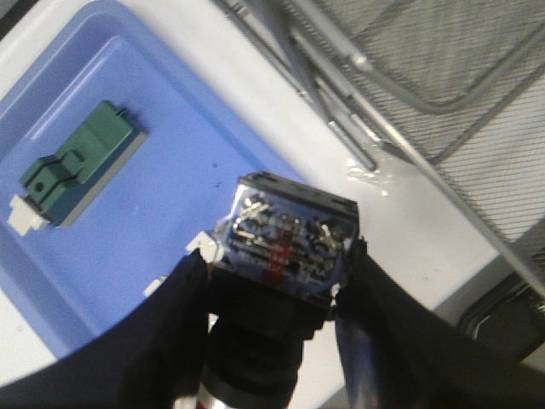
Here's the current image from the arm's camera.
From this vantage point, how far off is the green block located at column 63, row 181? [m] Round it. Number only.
0.37
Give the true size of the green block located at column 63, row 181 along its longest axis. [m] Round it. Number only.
0.12
